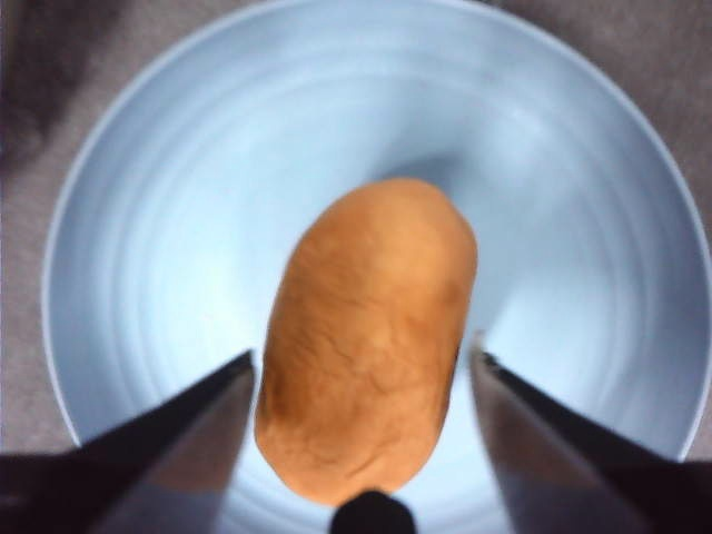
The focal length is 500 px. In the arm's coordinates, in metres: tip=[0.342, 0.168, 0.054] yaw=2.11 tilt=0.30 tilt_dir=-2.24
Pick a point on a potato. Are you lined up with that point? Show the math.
Potato: pixel (367, 346)
Spot straight below the gripper: (364, 362)
Gap right in the picture ≈ 0.002 m
Gap up in the picture ≈ 0.008 m
Picture right, in the arm's axes = (cos(yaw), sin(yaw)) = (cos(2.11), sin(2.11)) = (-0.513, 0.858)
Picture up, in the arm's axes = (-sin(yaw), cos(yaw)) = (-0.858, -0.513)
Move = gap right × picture right + gap up × picture up = 0.002 × (-0.513, 0.858) + 0.008 × (-0.858, -0.513) = (-0.008, -0.002) m
New position = tip + move = (0.342, 0.168) + (-0.008, -0.002) = (0.334, 0.166) m
Distance to move = √((-0.008)² + (-0.002)²) = 0.008 m
Lined up (within 0.02 m)? 0.008 < 0.02, so yes
